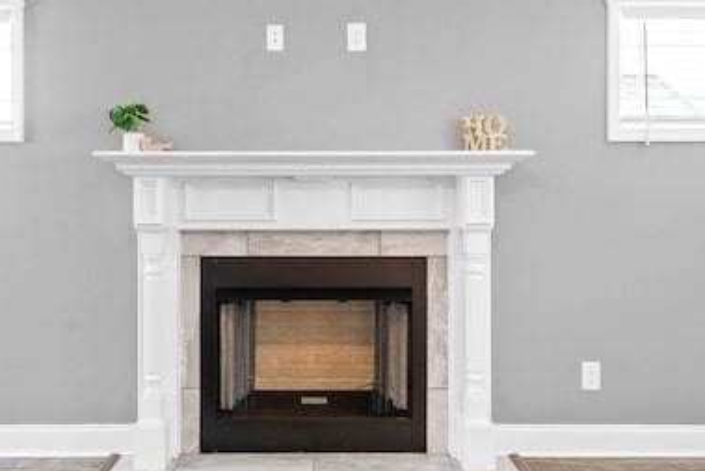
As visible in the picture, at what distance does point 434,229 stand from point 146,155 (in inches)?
48.3

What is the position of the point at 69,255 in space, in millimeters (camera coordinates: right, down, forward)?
(-1220, 88, 3768)

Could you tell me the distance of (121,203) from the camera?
3760mm

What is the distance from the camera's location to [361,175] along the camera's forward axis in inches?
140

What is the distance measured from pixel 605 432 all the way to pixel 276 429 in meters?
1.41

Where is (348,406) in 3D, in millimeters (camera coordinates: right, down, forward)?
(-18, 736, 3848)

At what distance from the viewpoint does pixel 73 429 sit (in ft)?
12.4

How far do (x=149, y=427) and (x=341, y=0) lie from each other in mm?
1946

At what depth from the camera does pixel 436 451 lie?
12.5 ft

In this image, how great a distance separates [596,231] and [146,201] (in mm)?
1907

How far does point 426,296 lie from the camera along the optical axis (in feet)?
12.4

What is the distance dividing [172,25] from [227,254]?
1.02 meters

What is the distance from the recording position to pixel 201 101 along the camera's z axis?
376cm

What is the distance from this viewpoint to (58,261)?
3.77m

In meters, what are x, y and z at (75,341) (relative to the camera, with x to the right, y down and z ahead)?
(-1.20, 0.46, 3.79)

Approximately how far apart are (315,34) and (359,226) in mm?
852

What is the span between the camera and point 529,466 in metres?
3.69

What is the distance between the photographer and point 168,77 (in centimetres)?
375
